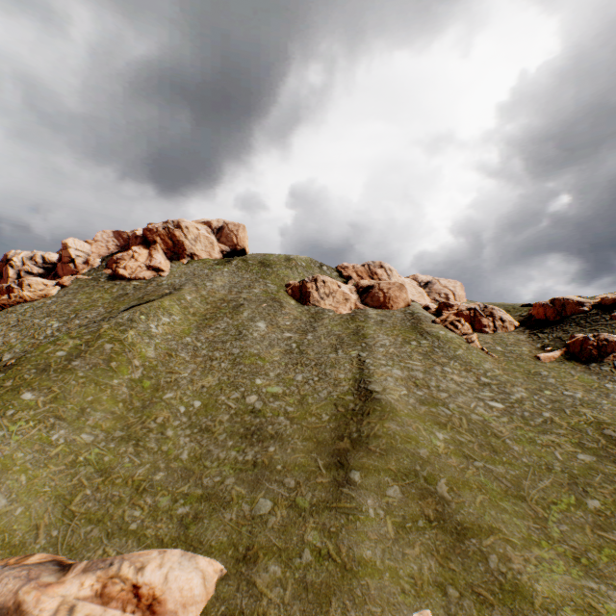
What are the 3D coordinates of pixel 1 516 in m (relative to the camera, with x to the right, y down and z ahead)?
(-18.72, 12.73, 18.81)

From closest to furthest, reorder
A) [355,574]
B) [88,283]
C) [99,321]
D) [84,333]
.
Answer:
[355,574] → [84,333] → [99,321] → [88,283]

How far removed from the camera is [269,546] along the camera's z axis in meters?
17.8

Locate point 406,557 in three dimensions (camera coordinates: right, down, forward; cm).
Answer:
(538, 1362, 1680)

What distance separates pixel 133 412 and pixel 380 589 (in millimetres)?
25739

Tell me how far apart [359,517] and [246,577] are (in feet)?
23.3

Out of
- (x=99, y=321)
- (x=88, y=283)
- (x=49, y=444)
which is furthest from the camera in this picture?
(x=88, y=283)

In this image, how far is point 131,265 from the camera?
69.4m

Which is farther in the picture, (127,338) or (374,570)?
(127,338)

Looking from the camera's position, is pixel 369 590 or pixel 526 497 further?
pixel 526 497

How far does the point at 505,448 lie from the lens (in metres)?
24.7

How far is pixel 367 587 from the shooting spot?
15352 millimetres

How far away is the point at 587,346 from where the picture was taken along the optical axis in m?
38.8

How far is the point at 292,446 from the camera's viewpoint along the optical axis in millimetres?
25781

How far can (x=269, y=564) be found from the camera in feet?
55.2

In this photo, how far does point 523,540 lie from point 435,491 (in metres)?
4.90

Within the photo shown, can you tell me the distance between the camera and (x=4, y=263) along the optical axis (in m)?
73.2

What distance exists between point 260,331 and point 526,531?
3693cm

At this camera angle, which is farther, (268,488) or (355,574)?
(268,488)

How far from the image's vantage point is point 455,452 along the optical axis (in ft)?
78.6

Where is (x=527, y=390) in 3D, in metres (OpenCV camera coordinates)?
(23.76, 8.89, 33.28)

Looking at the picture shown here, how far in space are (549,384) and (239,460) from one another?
33.8m

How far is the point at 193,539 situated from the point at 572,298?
198 feet
